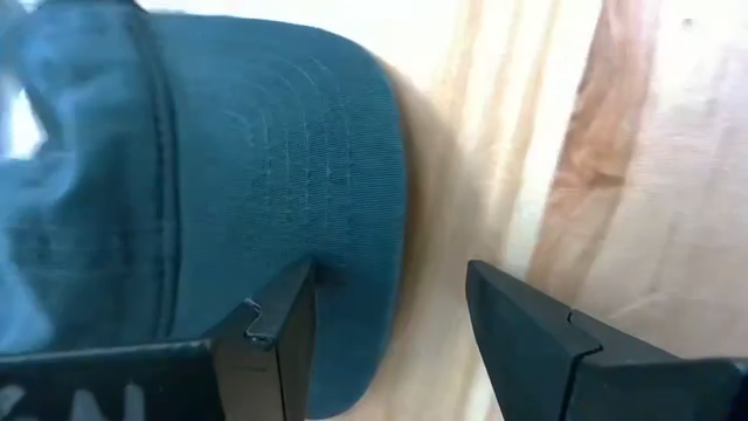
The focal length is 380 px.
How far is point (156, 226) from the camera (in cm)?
13.6
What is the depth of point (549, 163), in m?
0.105
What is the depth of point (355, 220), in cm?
12.9
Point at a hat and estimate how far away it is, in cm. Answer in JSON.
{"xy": [214, 171], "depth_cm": 13.2}
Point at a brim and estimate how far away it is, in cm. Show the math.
Pixel: (292, 161)
Edges: (180, 221), (405, 204)
Size in the image = sqrt((405 - 180)^2 + (221 - 204)^2) = 226 px
Physical size: about 8.1 cm
Depth = focal length * physical size / size in the image = 380 * 8.1 / 226 = 13.6 cm
